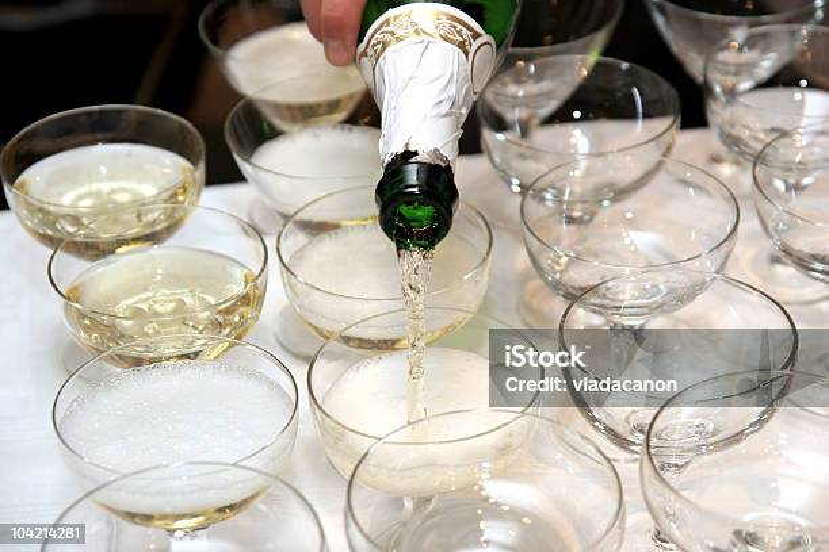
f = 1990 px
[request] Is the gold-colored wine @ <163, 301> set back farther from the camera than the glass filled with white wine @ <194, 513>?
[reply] Yes
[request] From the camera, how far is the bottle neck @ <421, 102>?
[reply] 767mm
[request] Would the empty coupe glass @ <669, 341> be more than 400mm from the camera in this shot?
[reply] Yes
